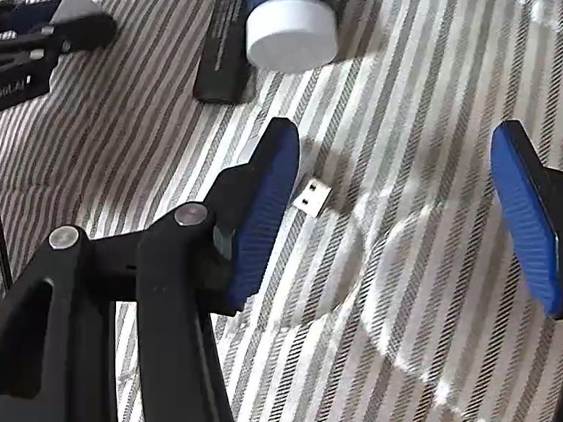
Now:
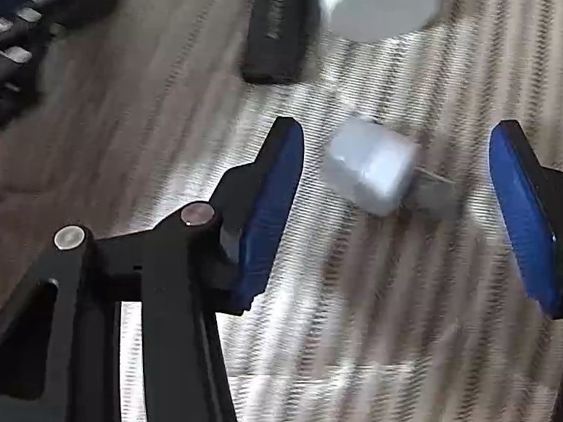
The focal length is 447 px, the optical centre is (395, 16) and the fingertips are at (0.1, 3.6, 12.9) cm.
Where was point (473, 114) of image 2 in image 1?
[364, 135]
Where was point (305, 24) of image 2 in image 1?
[244, 58]
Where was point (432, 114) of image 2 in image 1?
[329, 133]
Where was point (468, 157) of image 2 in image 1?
[357, 172]
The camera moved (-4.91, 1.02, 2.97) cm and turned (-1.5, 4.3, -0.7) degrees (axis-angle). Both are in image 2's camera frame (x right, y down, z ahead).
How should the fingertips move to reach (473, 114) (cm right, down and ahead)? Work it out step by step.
In image 1: (364, 135)
Lens distortion: small
With the camera's turn undone = (364, 135) rotated by (1.5, -4.3, 0.7) degrees = (329, 123)
Disparity in x = 329 − 473 = -144 px
Pixels from centre = 329 − 395 = -66 px
Depth = (focal length × move right − pixels from centre × move ahead) / disparity = (447 × (-4.91) − (-66) × 2.97) / (-144) = (-2194.77 − (-196.02)) / (-144) = -1998.75 / (-144) = 13.9 cm
Right of the camera = (x − centre x) × depth / focal length = (473 − 395) × 13.9 / 447 = 2.4 cm
Down from the camera = (y − centre y) × depth / focal length = (114 − 16) × 13.9 / 447 = 3.0 cm
From the fingertips = (right, down, depth) − fingertips = (2.4, 3.0, 13.9) − (0.1, 3.6, 12.9) = (2.3, -0.6, 1.0) cm
Is that point where the fingertips would close? maybe
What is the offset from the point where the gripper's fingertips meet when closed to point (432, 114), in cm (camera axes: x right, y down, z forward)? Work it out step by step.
In image 1: (329, 133)
Lens distortion: small
With the camera's turn undone = (329, 133) rotated by (1.5, -4.3, 0.7) degrees = (293, 121)
Disparity in x = 293 − 432 = -139 px
Pixels from centre = 293 − 395 = -102 px
Depth = (focal length × move right − pixels from centre × move ahead) / disparity = (447 × (-4.91) − (-102) × 2.97) / (-139) = (-2194.77 − (-302.94)) / (-139) = -1891.83 / (-139) = 13.6 cm
Right of the camera = (x − centre x) × depth / focal length = (432 − 395) × 13.6 / 447 = 1.1 cm
Down from the camera = (y − centre y) × depth / focal length = (114 − 16) × 13.6 / 447 = 3.0 cm
From the fingertips = (right, down, depth) − fingertips = (1.1, 3.0, 13.6) − (0.1, 3.6, 12.9) = (1.0, -0.6, 0.7) cm
Is that point where the fingertips would close? maybe
